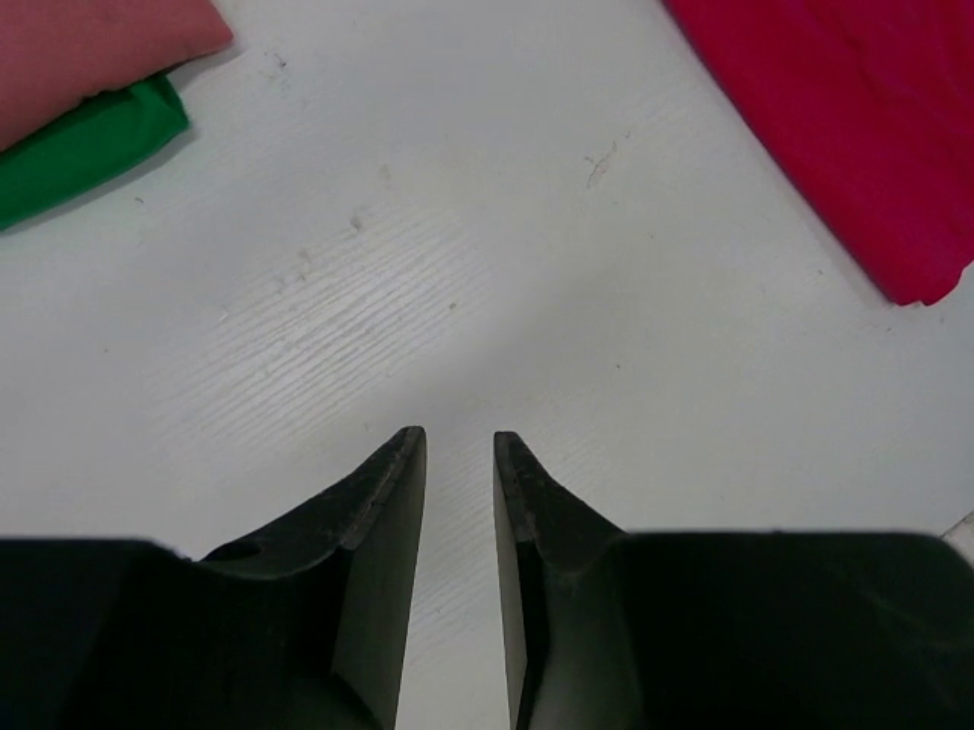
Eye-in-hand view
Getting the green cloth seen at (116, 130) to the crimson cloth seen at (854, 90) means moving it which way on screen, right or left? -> Right.
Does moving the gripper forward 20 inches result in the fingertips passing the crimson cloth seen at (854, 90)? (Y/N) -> Y.
